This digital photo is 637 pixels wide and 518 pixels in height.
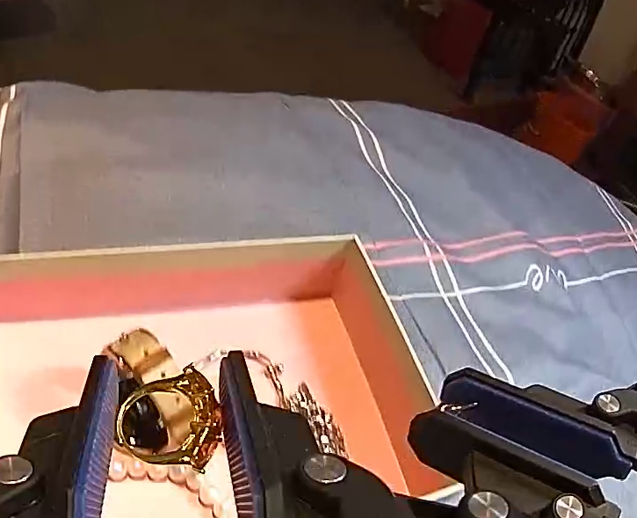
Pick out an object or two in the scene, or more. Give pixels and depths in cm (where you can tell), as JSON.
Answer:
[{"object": "dark stone", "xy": [143, 425]}, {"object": "pearl string", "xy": [162, 475]}, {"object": "tan strap", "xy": [141, 347], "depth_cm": 20.4}]

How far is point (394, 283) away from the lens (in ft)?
1.194

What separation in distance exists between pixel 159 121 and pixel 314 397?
25.5 centimetres

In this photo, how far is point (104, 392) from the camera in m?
0.100

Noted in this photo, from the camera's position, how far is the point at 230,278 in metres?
0.286

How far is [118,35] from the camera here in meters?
1.570

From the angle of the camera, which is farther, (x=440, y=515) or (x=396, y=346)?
(x=396, y=346)

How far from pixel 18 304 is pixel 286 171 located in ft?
0.752

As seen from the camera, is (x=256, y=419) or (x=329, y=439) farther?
(x=329, y=439)

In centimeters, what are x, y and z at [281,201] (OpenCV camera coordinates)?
(-2.6, -4.0, 38.2)

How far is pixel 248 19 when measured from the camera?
1.924 m

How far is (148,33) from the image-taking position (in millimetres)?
1625

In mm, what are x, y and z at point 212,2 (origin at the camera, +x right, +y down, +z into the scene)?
(-385, -1032, 1971)

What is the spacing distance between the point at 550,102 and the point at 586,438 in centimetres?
224.6

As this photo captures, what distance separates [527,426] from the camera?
0.133 metres

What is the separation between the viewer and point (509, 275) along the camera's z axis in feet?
1.346

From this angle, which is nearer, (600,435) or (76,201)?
(600,435)

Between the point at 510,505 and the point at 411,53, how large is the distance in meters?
2.316
